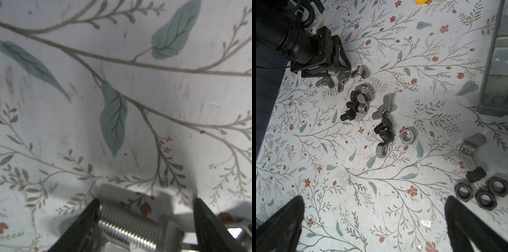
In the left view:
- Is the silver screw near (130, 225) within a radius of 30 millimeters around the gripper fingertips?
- Yep.
